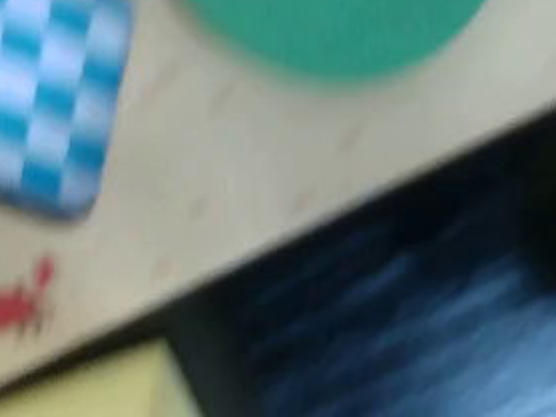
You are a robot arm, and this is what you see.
Operator: What distance separates pixel (305,280) from the camera? I need it in cm. Roughly is fine. Answer in JSON.
Robot: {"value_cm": 14}
Operator: What is the depth value of pixel (266,404)? I need it in cm. Roughly is fine. Answer in JSON.
Robot: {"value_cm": 15}
Operator: the depth at pixel (419,358)? I need it in cm. Roughly is fine. Answer in JSON.
Robot: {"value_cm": 15}
Operator: Tell me the distance from the camera to pixel (200,196). I need it in cm. Roughly is fine. Answer in JSON.
Robot: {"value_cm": 13}
